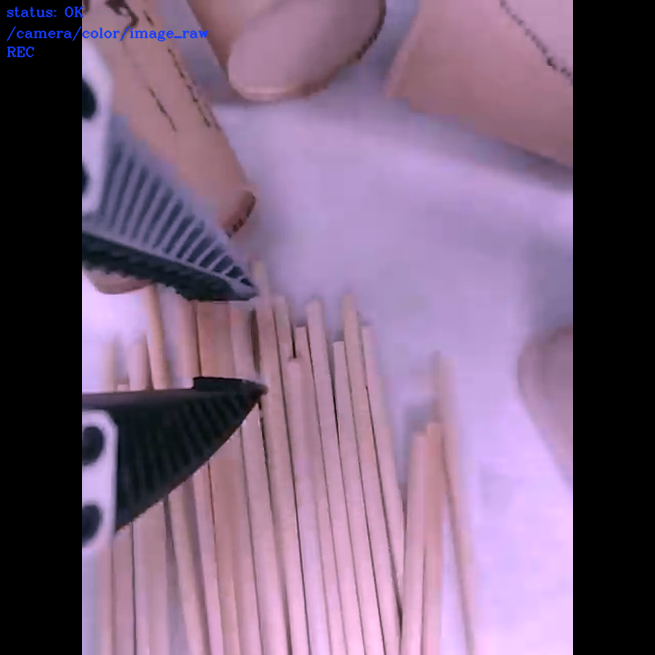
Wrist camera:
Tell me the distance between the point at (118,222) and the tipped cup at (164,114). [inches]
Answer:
1.9 in.
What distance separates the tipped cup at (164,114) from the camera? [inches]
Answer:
4.5 in.
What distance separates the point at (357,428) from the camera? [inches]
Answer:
6.0 in.
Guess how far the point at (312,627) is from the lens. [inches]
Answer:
5.6 in.
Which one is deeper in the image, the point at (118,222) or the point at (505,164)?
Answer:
The point at (505,164).
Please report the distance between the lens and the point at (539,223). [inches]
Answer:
6.6 in.
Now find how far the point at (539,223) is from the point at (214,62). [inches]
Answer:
5.3 in.
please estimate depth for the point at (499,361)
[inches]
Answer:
6.2 in.
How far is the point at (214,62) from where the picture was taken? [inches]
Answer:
6.9 in.
